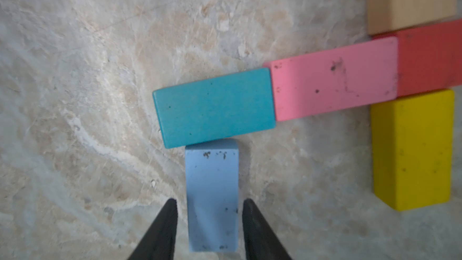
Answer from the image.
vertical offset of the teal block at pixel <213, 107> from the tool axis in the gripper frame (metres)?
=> In the gripper's own frame, the vertical correction needed to align with the teal block at pixel <213, 107> is 0.047 metres up.
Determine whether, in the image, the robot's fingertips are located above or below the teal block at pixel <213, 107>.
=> The robot's fingertips appear below the teal block at pixel <213, 107> in the image.
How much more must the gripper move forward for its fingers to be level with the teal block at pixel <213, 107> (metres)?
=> About 0.019 metres along the axis.
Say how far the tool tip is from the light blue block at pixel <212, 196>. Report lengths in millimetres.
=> Around 6 millimetres to the light blue block at pixel <212, 196>.
